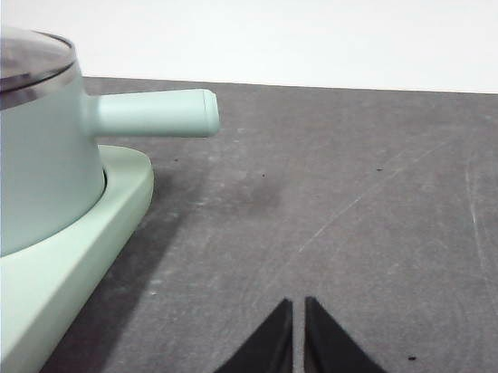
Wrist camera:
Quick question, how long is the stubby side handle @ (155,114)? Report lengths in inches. roughly 3.2 in
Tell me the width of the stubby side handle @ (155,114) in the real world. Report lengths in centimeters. roughly 2.8 cm
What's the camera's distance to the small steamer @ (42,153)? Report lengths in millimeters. roughly 225 mm
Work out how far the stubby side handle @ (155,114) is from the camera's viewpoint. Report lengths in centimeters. roughly 26.3 cm
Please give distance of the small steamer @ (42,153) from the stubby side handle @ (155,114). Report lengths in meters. roughly 0.069 m
